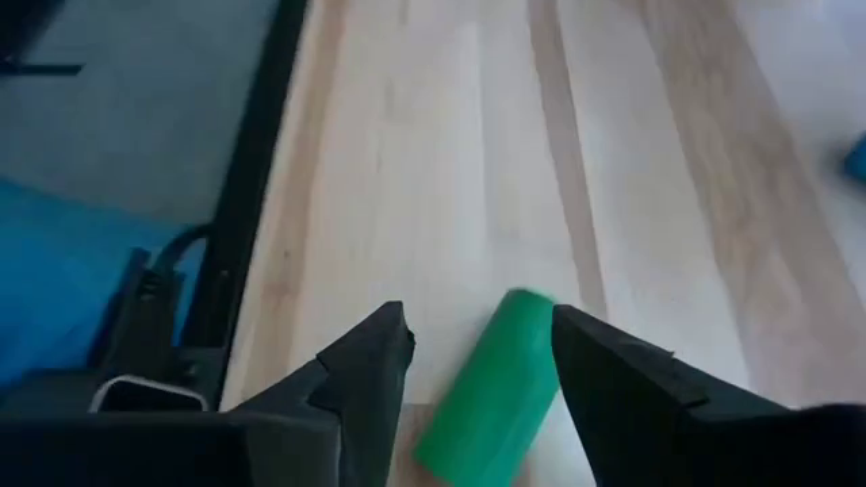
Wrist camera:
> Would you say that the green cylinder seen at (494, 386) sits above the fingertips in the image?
No.
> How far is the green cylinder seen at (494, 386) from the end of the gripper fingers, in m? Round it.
Distance is 0.03 m.
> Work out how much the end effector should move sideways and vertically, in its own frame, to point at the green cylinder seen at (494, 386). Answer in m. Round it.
You'd move 0.01 m right and 0.03 m down.
